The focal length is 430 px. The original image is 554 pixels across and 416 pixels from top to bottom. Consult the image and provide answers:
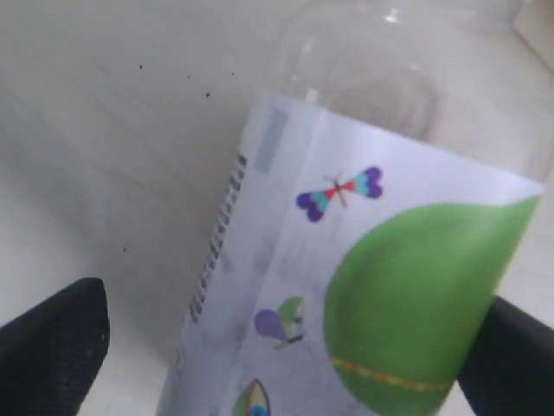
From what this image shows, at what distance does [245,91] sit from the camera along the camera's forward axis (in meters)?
0.132

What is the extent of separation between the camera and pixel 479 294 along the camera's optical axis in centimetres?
7.7

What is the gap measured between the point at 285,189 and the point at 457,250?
3.0 cm

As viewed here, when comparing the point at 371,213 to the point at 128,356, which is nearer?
the point at 371,213

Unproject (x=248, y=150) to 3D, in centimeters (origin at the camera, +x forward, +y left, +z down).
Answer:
(7.9, 0.5, -0.8)

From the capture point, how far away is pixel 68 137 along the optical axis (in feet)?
0.459

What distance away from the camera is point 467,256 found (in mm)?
72

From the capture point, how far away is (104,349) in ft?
0.385

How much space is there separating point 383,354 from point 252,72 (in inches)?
3.52

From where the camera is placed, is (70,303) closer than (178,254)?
Yes

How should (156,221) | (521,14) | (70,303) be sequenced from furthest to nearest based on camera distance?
(156,221), (521,14), (70,303)

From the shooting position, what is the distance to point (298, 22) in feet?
0.415

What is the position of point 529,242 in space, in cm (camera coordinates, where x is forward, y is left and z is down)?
(13.1, -7.7, 1.6)

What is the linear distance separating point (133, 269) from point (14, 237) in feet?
0.140

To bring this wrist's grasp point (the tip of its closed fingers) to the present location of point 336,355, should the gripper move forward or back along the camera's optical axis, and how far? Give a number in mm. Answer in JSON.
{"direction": "back", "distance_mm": 45}

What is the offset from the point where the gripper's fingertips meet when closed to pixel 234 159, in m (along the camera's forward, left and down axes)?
(0.016, 0.015, -0.044)

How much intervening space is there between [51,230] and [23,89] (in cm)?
4.7

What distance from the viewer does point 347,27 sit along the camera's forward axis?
0.125m

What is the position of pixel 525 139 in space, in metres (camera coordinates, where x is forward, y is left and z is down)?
(0.126, -0.073, -0.015)

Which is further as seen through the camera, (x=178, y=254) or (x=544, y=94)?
(x=178, y=254)

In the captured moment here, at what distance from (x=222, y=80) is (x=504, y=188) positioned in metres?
0.089

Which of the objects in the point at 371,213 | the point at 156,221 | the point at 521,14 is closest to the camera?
the point at 371,213

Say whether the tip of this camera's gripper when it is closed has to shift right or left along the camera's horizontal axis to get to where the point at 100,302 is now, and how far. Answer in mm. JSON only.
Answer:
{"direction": "left", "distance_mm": 48}

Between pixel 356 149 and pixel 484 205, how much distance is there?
0.023 m

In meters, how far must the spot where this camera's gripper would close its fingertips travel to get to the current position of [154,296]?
0.052

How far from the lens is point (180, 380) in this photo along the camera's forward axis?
0.088 m

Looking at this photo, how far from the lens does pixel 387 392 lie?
7.7 cm
